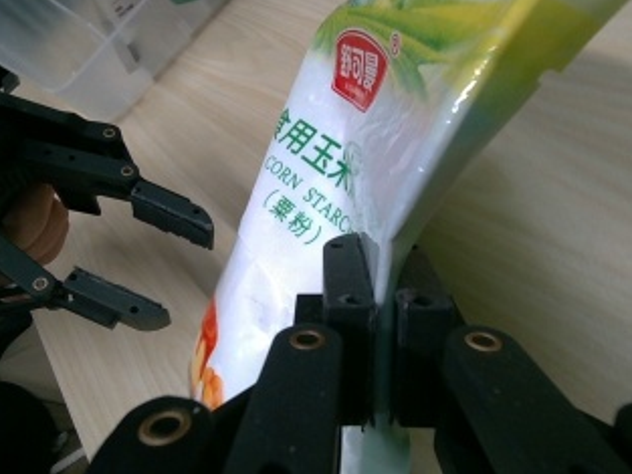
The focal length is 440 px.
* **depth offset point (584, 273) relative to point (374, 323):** 3.3 in
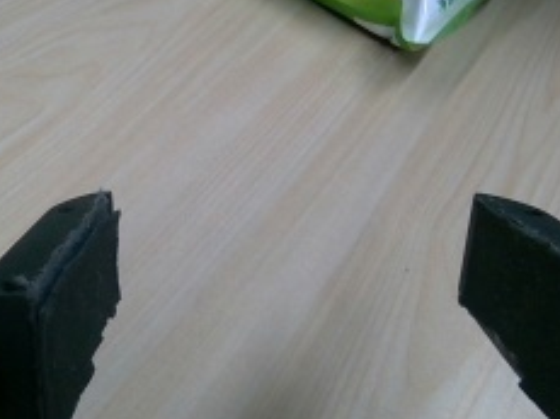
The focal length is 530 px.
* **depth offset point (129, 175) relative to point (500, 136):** -1.5 in
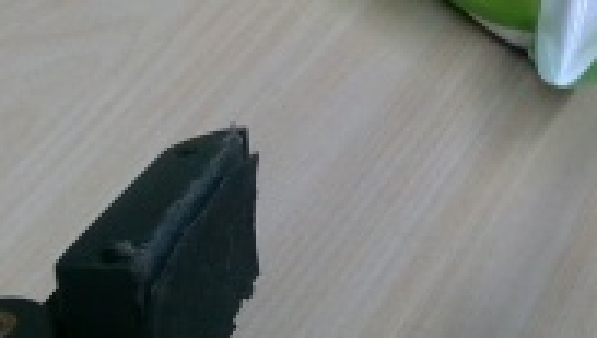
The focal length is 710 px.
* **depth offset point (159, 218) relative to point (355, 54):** -4.7 in
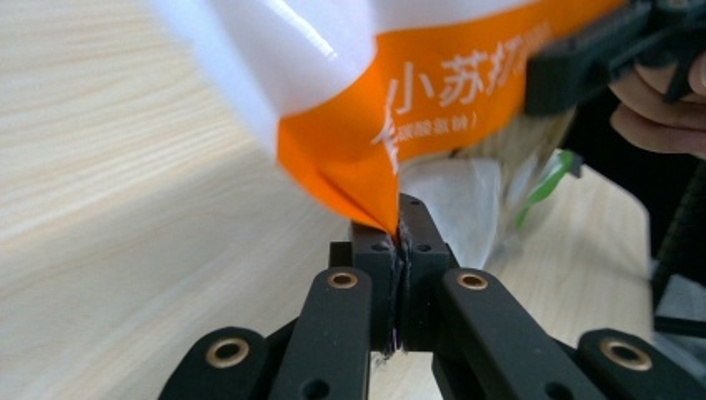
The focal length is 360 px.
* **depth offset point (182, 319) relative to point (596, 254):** -5.0 in
